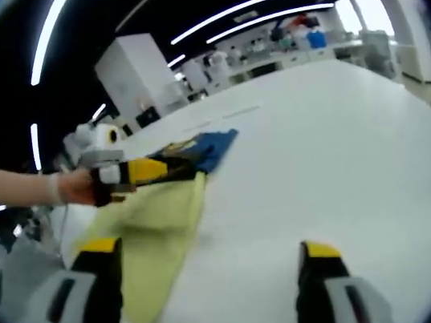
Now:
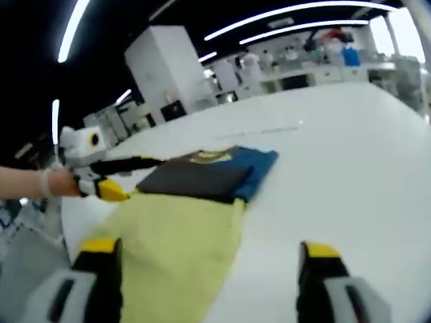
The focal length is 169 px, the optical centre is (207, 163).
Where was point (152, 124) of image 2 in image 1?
[129, 133]
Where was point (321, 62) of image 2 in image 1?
[288, 50]
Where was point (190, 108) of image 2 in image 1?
[163, 112]
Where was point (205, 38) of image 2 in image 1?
[171, 42]
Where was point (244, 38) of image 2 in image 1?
[210, 37]
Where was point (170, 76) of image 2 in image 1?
[141, 84]
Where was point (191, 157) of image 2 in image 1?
[163, 151]
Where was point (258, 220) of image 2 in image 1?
[218, 185]
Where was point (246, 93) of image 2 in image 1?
[216, 89]
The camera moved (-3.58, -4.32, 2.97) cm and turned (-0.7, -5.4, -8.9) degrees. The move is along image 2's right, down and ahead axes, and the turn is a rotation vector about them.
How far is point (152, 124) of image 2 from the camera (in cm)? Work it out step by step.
Match in image 1: (129, 133)
Lens distortion: too large to triangulate
Depth by eye ≈ 360.6 cm
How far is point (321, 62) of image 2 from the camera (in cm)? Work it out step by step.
Match in image 1: (288, 50)
Lens distortion: too large to triangulate
Depth by eye ≈ 371.8 cm
